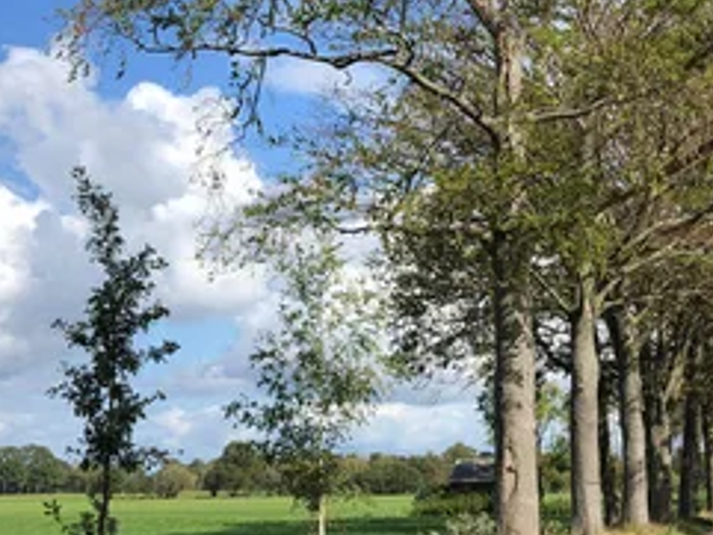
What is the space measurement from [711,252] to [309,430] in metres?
14.4

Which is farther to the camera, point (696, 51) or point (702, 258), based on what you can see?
point (702, 258)

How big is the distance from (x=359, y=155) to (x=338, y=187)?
88cm

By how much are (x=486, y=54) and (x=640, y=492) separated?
1578cm

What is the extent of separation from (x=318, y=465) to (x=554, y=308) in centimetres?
1419

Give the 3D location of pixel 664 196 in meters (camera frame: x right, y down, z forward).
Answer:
(5.99, -1.39, 22.65)

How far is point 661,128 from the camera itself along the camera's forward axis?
21834mm

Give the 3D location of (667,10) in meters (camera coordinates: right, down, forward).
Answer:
(5.33, -4.42, 20.00)

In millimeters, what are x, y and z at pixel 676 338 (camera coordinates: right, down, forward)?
(11651, 2588, 42337)

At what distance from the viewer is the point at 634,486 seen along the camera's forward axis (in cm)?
3329

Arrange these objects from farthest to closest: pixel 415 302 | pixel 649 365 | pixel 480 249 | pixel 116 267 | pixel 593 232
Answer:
pixel 649 365, pixel 415 302, pixel 480 249, pixel 593 232, pixel 116 267

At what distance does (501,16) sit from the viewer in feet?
70.5

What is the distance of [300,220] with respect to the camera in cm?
2048

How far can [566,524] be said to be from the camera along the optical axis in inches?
1257

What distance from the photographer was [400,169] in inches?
845

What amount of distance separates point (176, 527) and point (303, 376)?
1749 inches

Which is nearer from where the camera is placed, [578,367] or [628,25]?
[628,25]

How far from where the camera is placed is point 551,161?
63.1 feet

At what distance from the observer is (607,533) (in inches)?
1180

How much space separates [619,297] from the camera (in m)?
31.1

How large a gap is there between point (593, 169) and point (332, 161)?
4.69m

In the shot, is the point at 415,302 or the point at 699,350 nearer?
the point at 415,302

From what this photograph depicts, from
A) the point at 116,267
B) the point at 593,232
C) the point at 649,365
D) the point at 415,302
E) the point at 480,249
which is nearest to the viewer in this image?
the point at 116,267
